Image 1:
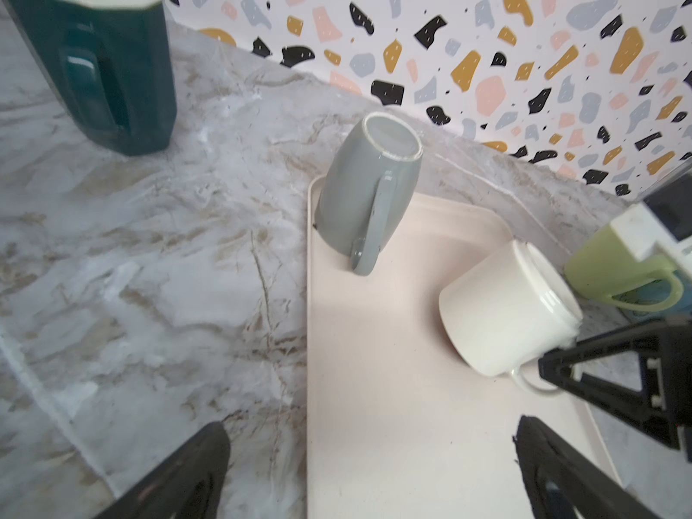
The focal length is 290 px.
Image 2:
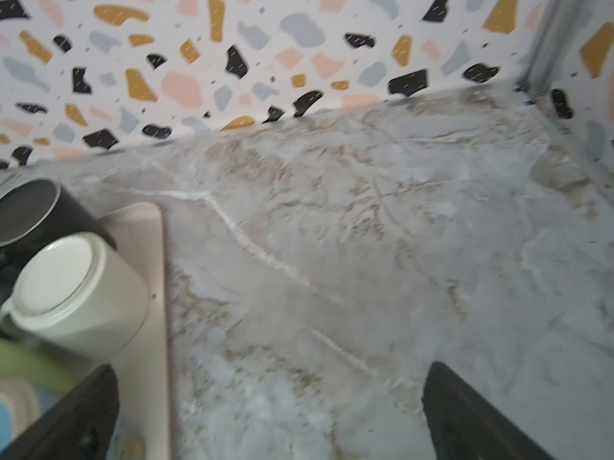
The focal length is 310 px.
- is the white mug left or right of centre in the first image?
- Right
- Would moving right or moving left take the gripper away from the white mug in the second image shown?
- Right
